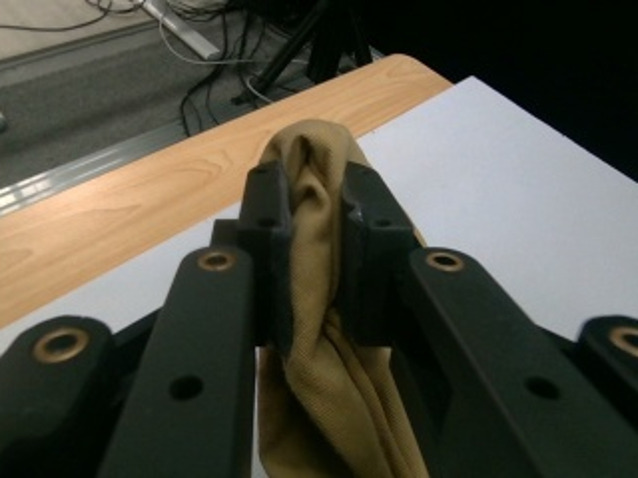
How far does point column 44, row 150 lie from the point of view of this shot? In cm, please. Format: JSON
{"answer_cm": 113.7}
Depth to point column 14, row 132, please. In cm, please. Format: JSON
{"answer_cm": 115.2}
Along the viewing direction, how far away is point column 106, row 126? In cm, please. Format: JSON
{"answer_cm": 124.5}
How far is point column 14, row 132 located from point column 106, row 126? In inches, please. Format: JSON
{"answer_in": 9.8}
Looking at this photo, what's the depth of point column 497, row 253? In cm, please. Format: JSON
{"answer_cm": 37.1}
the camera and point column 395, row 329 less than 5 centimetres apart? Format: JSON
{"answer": false}
